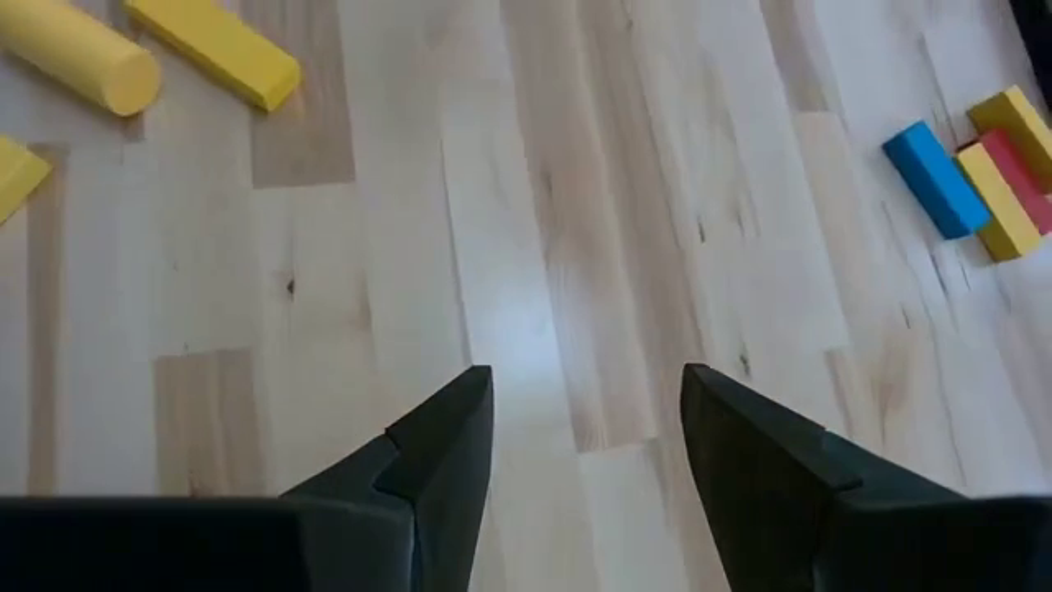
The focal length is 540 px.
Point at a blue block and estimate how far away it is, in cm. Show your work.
Position in the image: (944, 191)
Edges: (901, 132), (972, 232)
Size in pixels = sqrt((972 - 901)**2 + (232 - 132)**2) = 123 px
Actual size ~ 7.6 cm
Depth = focal length * actual size / size in pixels = 540 * 7.6 / 123 = 33.4 cm
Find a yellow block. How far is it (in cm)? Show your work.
Position in the image: (1010, 235)
Edges: (959, 153), (1021, 254)
Size in pixels = sqrt((1021 - 959)**2 + (254 - 153)**2) = 119 px
Actual size ~ 7.4 cm
Depth = focal length * actual size / size in pixels = 540 * 7.4 / 119 = 33.6 cm
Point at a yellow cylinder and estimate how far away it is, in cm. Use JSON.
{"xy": [53, 35], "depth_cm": 21.4}
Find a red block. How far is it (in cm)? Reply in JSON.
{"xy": [995, 140], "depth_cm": 35.0}
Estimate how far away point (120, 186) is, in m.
0.233
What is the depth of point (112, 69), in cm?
21.6
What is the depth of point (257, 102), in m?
0.248
